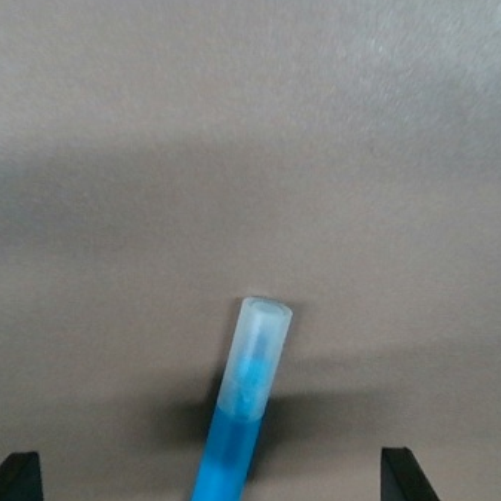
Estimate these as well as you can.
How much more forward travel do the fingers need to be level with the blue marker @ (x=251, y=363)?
1.6 cm
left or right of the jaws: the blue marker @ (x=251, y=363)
Right
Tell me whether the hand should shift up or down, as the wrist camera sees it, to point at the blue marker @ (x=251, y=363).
Up
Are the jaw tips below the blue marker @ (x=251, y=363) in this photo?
Yes
